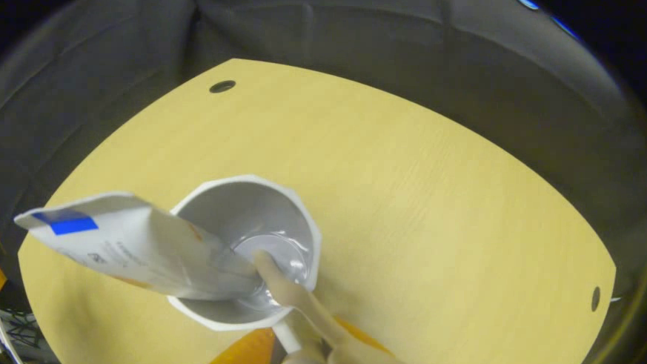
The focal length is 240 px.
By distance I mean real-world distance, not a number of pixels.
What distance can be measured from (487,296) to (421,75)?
423 millimetres

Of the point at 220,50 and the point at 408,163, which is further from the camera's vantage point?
the point at 220,50

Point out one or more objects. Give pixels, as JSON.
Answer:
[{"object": "toothpaste tube", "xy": [124, 242]}, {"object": "cup", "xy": [270, 202]}]

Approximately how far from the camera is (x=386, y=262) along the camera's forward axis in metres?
0.214

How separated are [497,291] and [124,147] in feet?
2.163

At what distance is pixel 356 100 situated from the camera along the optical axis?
14.86 inches

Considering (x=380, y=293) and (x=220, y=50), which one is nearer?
(x=380, y=293)

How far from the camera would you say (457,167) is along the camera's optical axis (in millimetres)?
288

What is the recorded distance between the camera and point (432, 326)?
0.557 feet

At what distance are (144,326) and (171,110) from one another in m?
0.452

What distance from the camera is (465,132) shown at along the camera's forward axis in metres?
0.336

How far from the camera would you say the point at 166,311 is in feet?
0.573

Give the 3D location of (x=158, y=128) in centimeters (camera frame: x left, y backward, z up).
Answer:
(31.3, -37.1, 13.4)

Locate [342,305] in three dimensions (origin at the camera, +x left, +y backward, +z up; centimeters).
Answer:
(-2.0, -19.2, -12.9)

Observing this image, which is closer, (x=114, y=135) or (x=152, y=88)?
(x=114, y=135)

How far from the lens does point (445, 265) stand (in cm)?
21.0

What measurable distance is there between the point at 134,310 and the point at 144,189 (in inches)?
7.99

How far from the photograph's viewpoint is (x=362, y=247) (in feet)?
0.737
